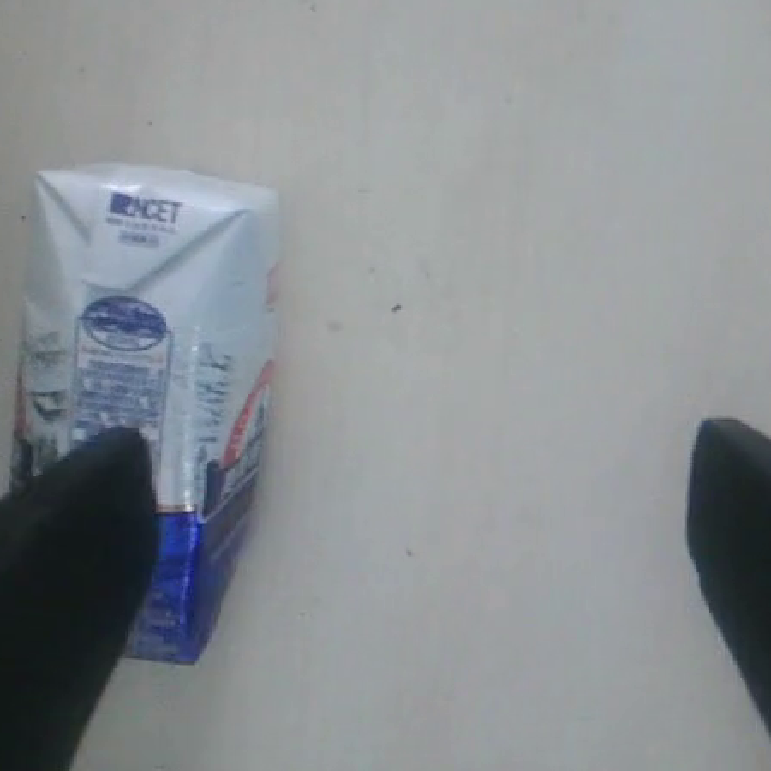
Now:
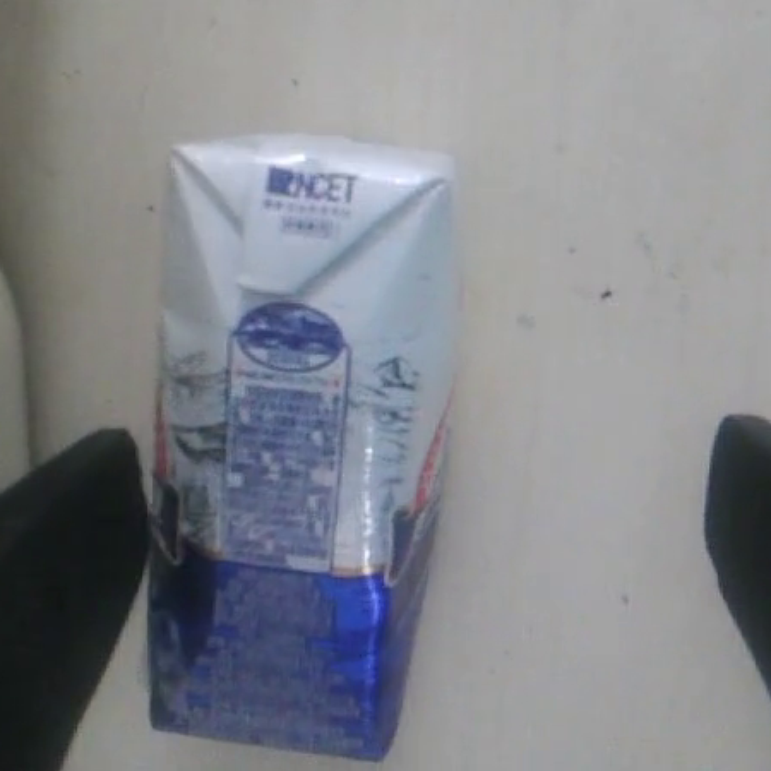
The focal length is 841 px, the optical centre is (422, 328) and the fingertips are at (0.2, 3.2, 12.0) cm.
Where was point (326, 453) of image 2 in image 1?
[152, 415]
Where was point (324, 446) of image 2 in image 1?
[150, 409]
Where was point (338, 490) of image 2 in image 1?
[160, 444]
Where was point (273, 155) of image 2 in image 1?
[116, 183]
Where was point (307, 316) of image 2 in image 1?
[139, 307]
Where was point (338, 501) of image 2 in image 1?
[161, 453]
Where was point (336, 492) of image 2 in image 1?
[159, 446]
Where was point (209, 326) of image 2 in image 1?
[61, 312]
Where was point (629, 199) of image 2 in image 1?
[414, 236]
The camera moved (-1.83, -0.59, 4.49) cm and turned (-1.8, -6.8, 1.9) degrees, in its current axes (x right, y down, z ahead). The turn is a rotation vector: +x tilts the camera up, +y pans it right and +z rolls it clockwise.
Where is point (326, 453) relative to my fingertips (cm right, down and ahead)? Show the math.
Match in image 1: (152, 415)
Lens distortion: small
Without the rotation = (152, 415) rotated by (1.8, 6.8, -1.9) degrees = (262, 393)
Parallax in x = 262 - 326 = -64 px
Pixels from centre = 262 - 422 = -160 px
Depth = (focal length * move right - pixels from centre * move ahead) / parallax = (841 * (-1.83) - (-160) * 4.49) / (-64) = (-1539.03 - (-718.4)) / (-64) = -820.63 / (-64) = 12.8 cm
Right of the camera = (x - centre x) * depth / focal length = (326 - 422) * 12.8 / 841 = -1.5 cm
Down from the camera = (y - centre y) * depth / focal length = (453 - 328) * 12.8 / 841 = 1.9 cm
Offset = (right, down, depth) - fingertips = (-1.5, 1.9, 12.8) - (0.2, 3.2, 12.0) = (-1.7, -1.3, 0.8) cm
Between the fingers? maybe
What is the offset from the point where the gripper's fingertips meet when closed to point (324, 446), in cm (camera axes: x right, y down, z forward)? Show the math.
Match in image 1: (150, 409)
Lens distortion: small
Without the rotation = (150, 409) rotated by (1.8, 6.8, -1.9) degrees = (259, 387)
Parallax in x = 259 - 324 = -65 px
Pixels from centre = 259 - 422 = -163 px
Depth = (focal length * move right - pixels from centre * move ahead) / parallax = (841 * (-1.83) - (-163) * 4.49) / (-65) = (-1539.03 - (-731.87)) / (-65) = -807.16 / (-65) = 12.4 cm
Right of the camera = (x - centre x) * depth / focal length = (324 - 422) * 12.4 / 841 = -1.4 cm
Down from the camera = (y - centre y) * depth / focal length = (446 - 328) * 12.4 / 841 = 1.7 cm
Offset = (right, down, depth) - fingertips = (-1.4, 1.7, 12.4) - (0.2, 3.2, 12.0) = (-1.6, -1.5, 0.4) cm
Between the fingers? maybe
